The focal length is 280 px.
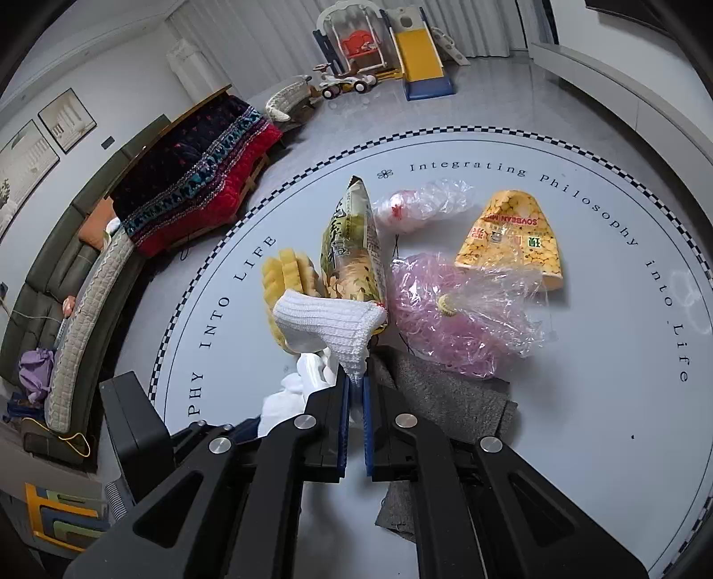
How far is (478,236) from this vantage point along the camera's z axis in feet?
0.73

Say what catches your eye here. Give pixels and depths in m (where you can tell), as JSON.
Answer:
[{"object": "toy slide", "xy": [424, 58]}, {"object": "small clear bag", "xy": [419, 205]}, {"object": "crumpled pink plastic bag", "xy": [446, 321], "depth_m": 0.174}, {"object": "round white table", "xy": [579, 401], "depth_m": 0.145}, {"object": "yellow soybean snack packet", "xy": [513, 241], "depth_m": 0.210}, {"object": "tall green-and-gold snack bag", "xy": [352, 250], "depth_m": 0.226}]

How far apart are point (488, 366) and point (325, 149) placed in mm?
1687

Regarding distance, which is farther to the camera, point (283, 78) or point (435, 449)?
point (283, 78)

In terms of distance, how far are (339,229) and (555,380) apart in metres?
0.22

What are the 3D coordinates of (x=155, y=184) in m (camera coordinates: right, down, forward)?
(-1.057, -0.610, 1.057)

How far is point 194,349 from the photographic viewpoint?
0.32 meters

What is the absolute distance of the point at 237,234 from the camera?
0.43 metres

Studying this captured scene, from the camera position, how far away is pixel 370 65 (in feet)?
6.80

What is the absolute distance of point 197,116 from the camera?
102.1cm

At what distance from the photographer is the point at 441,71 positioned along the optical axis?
160.4 cm

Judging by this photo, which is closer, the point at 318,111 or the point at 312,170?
the point at 312,170

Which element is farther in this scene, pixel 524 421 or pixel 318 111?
pixel 318 111

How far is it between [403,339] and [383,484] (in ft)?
0.39

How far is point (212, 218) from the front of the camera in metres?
1.24

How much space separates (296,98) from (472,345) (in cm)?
240.0

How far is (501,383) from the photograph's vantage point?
17.5 cm

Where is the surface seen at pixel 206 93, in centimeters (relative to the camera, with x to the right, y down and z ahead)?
(-187.0, -259.6, 230.3)
